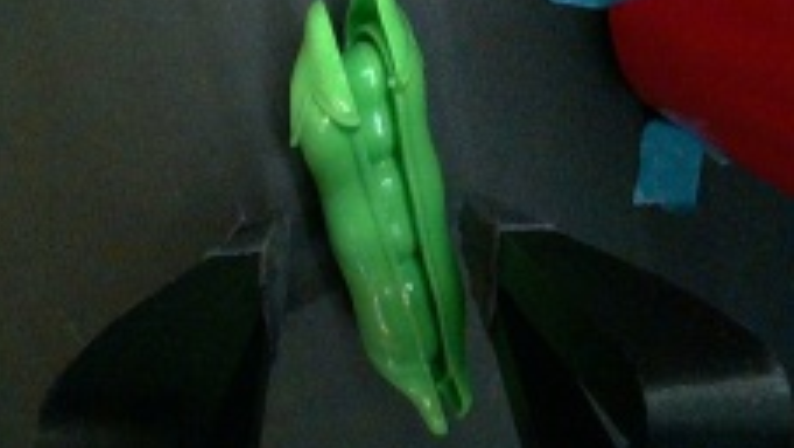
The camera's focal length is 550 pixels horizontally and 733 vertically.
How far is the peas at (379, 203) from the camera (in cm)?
14.4
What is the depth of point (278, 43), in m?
0.15
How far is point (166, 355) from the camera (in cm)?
8.0
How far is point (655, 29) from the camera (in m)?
0.15
